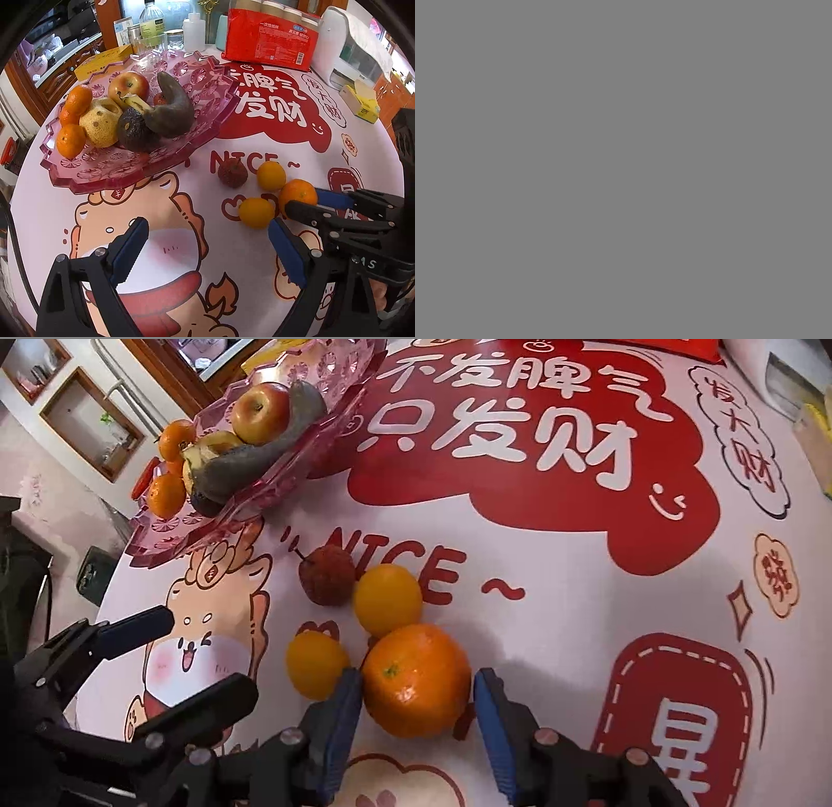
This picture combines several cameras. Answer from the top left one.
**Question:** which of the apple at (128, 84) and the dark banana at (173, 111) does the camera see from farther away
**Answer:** The apple.

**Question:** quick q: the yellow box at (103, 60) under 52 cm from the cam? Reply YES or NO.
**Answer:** YES.

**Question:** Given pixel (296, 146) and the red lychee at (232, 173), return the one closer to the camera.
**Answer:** The red lychee at (232, 173).

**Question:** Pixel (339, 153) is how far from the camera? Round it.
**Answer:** 21 cm.

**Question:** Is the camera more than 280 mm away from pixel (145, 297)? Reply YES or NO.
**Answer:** NO.

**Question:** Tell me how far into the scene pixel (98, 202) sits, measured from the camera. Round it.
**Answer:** 16 cm.

